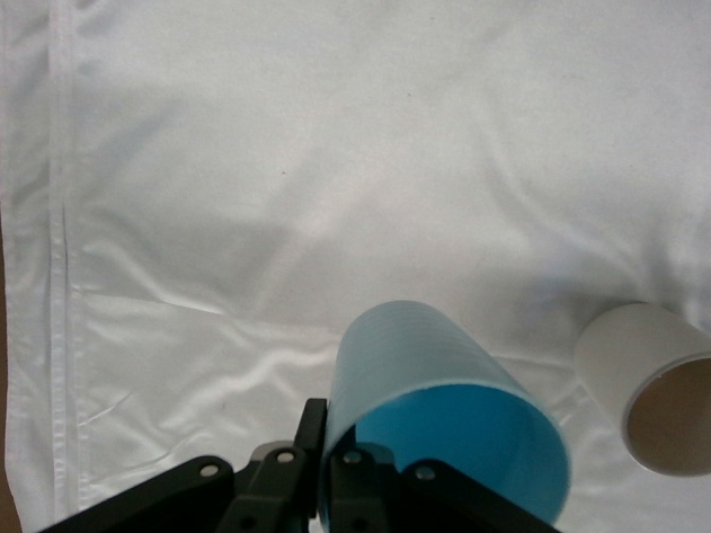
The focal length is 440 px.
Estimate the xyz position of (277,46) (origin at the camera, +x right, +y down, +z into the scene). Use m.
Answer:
(-0.051, -0.145, 0.288)

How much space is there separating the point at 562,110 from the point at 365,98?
0.434ft

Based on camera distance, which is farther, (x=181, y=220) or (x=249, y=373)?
(x=249, y=373)

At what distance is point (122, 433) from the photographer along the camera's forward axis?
396 mm

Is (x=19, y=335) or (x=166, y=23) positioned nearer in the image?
(x=166, y=23)

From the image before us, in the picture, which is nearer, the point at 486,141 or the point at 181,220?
the point at 486,141

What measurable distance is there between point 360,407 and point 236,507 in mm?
47

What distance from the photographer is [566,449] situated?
0.439 ft

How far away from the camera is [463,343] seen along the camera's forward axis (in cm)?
17.0

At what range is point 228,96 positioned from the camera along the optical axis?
0.983ft

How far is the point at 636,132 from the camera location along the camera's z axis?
0.961 ft

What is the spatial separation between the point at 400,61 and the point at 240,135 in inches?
4.73

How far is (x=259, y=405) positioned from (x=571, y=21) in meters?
0.368

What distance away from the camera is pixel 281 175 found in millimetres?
315

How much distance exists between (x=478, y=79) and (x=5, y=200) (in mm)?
359

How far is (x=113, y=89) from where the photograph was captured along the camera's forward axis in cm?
30.2

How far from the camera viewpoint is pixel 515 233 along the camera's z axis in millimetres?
319

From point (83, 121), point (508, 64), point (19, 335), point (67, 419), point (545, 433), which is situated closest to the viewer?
point (545, 433)

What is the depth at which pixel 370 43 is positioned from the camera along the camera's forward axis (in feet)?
0.934

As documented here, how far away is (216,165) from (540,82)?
0.749ft

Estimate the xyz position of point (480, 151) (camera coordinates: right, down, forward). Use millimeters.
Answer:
(87, -79, 302)

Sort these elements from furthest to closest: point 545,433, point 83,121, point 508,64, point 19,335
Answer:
point 19,335, point 83,121, point 508,64, point 545,433

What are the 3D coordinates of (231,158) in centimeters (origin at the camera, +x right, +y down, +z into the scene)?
(-8.8, -7.7, 31.3)
